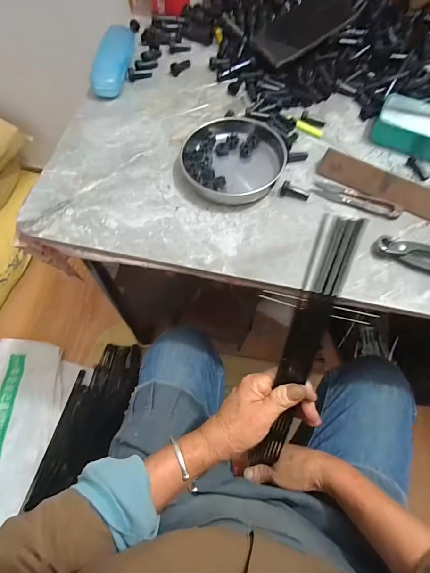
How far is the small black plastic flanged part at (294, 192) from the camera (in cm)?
44.7
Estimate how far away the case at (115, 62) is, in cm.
54.1
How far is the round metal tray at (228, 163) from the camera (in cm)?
46.5
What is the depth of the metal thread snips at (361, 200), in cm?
44.5
